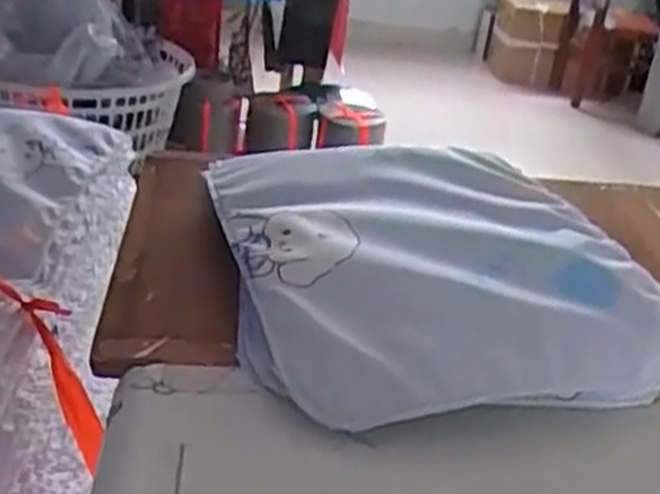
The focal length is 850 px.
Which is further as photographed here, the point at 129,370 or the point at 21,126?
the point at 21,126

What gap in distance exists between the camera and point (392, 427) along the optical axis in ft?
1.883

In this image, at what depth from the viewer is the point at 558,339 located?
63.0cm

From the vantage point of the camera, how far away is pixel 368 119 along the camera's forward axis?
2.043 meters

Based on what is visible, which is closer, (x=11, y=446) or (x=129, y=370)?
(x=129, y=370)

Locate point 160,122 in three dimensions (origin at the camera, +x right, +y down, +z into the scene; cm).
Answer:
(-33.7, -24.9, 171.6)

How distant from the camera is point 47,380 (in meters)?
0.871

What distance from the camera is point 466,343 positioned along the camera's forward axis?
0.616 m

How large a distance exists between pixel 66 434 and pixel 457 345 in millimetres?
502

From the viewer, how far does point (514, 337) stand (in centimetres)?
62.0

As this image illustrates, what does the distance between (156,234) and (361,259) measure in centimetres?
24.9

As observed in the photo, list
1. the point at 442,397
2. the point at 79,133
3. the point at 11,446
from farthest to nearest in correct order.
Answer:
the point at 79,133 > the point at 11,446 > the point at 442,397

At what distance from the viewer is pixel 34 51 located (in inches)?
72.83

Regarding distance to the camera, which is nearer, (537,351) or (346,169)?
(537,351)

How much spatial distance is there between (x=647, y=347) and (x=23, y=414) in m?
0.567

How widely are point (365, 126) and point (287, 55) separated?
0.397 meters

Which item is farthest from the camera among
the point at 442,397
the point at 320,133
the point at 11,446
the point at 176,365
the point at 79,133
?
the point at 320,133

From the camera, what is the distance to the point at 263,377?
60.8 cm

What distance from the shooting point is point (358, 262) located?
68.3cm

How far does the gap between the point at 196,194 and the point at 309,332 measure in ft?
0.882

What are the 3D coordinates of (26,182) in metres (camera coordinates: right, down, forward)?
(-0.341, -0.073, 0.974)

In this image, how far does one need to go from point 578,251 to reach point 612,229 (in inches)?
8.09

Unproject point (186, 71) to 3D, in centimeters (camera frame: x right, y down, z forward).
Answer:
(-29.8, -36.6, 179.0)
